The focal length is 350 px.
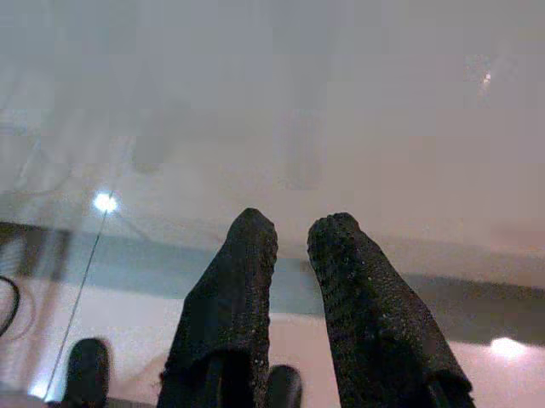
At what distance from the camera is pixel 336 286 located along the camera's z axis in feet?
0.262

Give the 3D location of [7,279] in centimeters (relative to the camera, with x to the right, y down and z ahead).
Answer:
(-54.7, 16.1, 70.5)

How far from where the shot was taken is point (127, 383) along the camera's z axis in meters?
0.625

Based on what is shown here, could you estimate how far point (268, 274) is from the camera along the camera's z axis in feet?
0.269

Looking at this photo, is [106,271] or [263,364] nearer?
[263,364]

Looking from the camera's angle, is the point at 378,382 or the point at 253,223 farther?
the point at 253,223

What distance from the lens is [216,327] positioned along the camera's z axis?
6.0 cm

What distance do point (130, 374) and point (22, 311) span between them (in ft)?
0.862

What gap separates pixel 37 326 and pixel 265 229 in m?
0.778

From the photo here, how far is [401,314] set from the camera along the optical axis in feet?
0.206

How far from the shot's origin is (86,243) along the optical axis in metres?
0.717

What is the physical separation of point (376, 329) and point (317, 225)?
0.041 meters

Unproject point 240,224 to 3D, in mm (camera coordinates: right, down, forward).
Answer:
(-9, 6, 91)

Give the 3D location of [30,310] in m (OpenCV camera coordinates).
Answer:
(-0.484, 0.219, 0.682)

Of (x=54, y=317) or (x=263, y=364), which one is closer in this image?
(x=263, y=364)

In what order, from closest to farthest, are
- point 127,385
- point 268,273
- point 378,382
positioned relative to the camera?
point 378,382 < point 268,273 < point 127,385

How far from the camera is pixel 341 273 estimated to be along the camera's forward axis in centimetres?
7.8

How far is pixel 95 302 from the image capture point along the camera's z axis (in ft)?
2.226

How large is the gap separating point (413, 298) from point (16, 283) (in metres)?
0.855

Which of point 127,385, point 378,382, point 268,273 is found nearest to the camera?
point 378,382

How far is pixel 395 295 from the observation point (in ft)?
0.216
